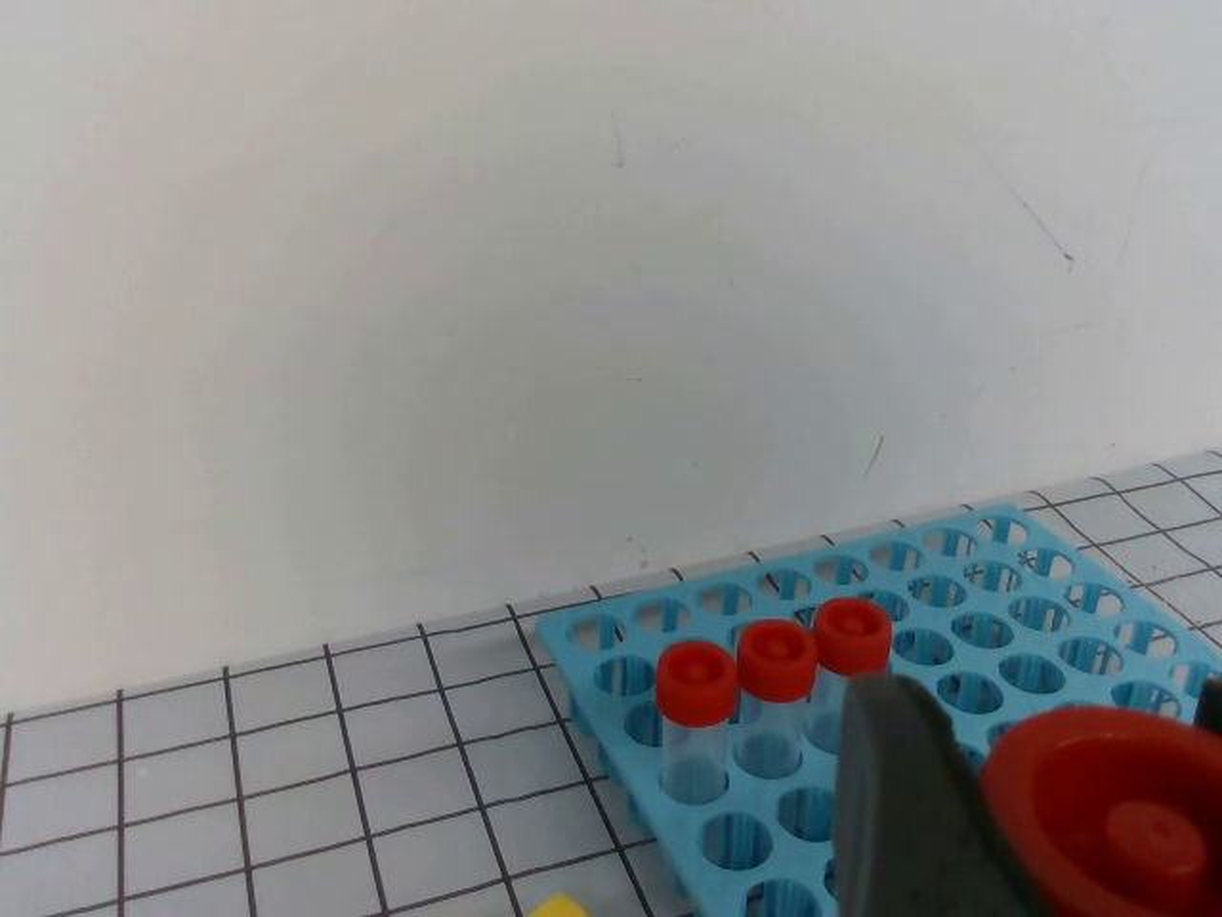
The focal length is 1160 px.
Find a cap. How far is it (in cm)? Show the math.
Pixel: (697, 682)
Edge pixels: (697, 640), (697, 726)
Apparent size = 726 - 640 = 86 px
Actual size ≈ 3.4 cm
Depth = focal length · actual size / apparent size = 1160 · 3.4 / 86 = 45.9 cm
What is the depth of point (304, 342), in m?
0.535
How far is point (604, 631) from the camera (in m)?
0.564
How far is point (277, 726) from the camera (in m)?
0.578
